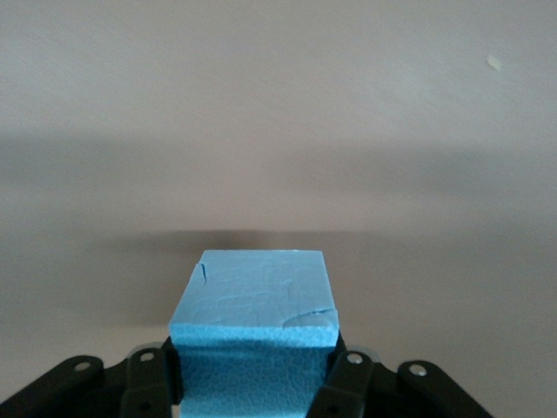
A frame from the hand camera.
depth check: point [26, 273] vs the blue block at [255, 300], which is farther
point [26, 273]
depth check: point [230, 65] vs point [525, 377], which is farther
point [525, 377]
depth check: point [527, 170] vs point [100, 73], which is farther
point [527, 170]
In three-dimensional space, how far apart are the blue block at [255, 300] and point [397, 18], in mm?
184
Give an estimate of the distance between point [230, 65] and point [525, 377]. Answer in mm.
322
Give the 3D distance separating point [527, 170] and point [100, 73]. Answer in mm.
281
